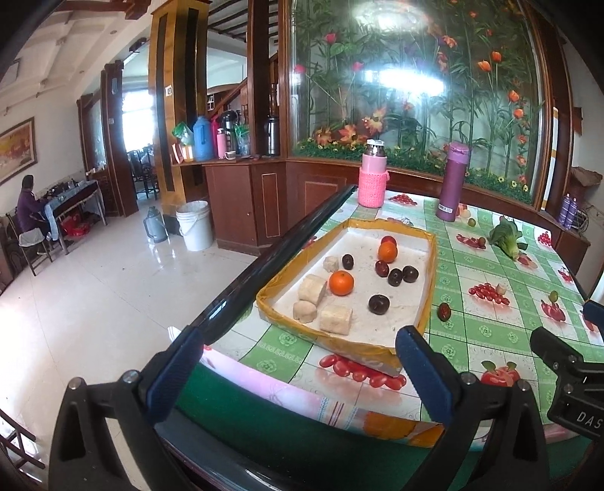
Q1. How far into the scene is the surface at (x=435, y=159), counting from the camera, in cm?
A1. 114.8 centimetres from the camera.

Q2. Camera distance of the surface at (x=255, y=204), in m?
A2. 1.564 metres from the camera.

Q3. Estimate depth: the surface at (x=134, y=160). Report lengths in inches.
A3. The camera is 124.4 inches from the surface at (x=134, y=160).

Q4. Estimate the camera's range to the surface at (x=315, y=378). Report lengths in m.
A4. It's about 0.214 metres away.

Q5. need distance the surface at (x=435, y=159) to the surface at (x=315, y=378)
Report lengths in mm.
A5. Around 1444 millimetres.

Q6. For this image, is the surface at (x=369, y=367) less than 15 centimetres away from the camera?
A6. Nope.

